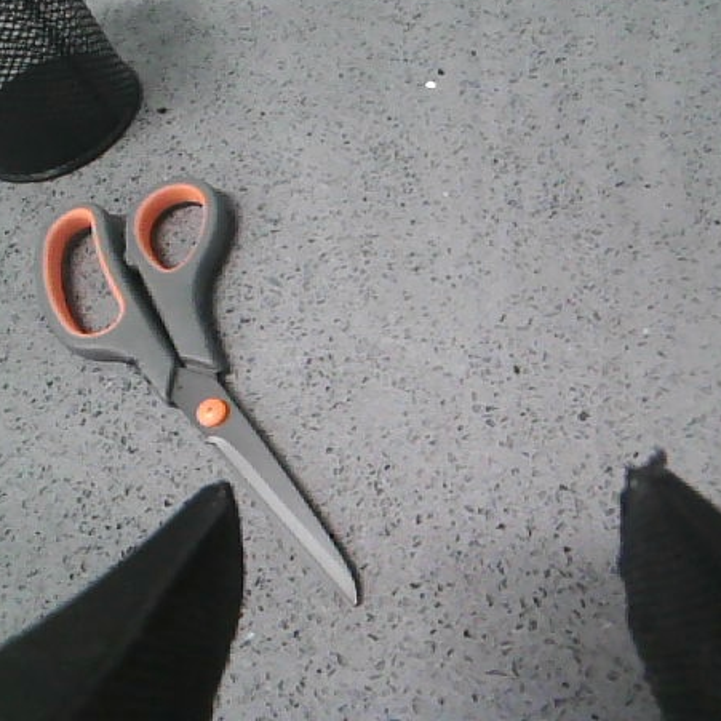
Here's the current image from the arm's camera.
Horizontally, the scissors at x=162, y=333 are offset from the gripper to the left.
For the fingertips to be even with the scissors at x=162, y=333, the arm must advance 17.2 cm.
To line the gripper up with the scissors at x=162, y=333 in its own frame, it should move 9.9 cm left and 3.5 cm down.
